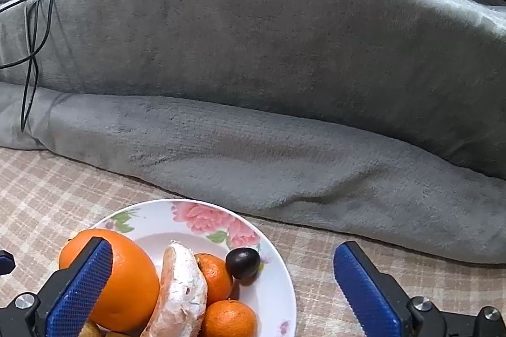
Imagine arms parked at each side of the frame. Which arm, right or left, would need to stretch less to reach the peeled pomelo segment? left
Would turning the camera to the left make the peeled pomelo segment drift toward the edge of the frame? no
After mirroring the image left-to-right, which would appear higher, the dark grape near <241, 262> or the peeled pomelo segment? the dark grape
